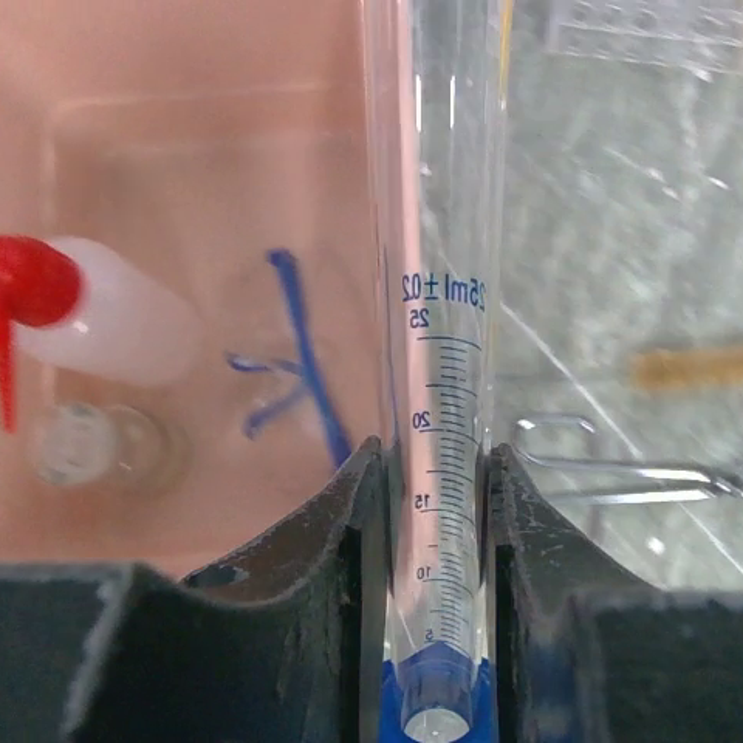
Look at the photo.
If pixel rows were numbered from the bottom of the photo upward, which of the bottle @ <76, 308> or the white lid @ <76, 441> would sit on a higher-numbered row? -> the bottle
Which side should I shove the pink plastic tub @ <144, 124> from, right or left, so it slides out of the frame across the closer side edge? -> right
